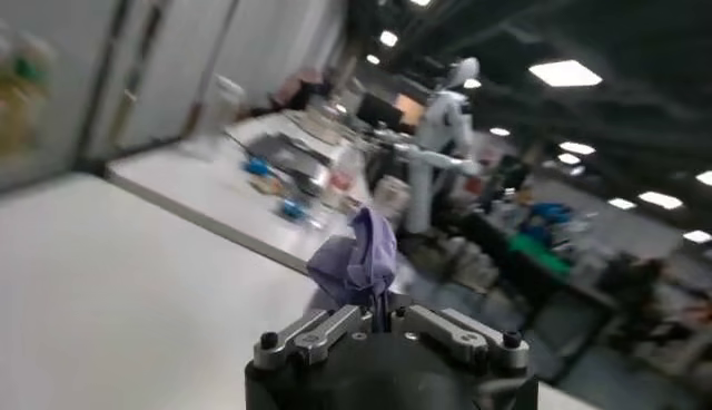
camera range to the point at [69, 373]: 11 inches
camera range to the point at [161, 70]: 84 inches
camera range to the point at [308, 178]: 45 inches
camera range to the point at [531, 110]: 276 inches
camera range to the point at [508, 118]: 282 inches
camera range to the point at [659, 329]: 152 inches
